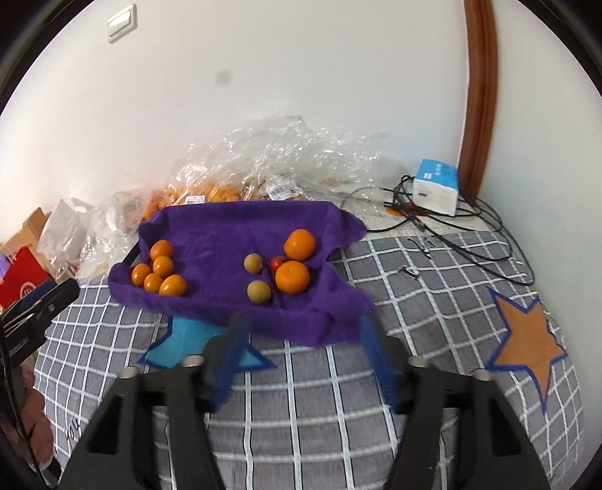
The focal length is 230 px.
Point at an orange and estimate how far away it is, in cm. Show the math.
Pixel: (291, 274)
Edges: (275, 277), (309, 277)
Size in the image = 309 - 275 = 34 px
True size ≈ 4.0 cm
Distance = focal length · true size / size in the image = 230 · 4.0 / 34 = 27.1 cm
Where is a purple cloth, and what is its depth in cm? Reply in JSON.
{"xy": [212, 239], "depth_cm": 36.4}
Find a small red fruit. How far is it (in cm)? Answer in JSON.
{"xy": [277, 261], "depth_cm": 29.4}
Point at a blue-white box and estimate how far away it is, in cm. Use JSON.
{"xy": [435, 182], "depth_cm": 35.9}
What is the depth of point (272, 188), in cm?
39.7
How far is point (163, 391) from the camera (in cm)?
5.9
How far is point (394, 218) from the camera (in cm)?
38.5
